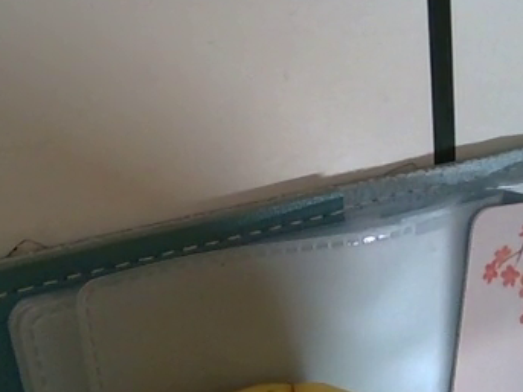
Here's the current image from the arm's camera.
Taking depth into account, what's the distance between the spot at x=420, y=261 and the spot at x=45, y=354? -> 2.2 inches
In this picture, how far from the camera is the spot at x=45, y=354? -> 3.2 inches
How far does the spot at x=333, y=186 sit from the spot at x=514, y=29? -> 1.5 inches
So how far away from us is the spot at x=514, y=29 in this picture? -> 3.6 inches
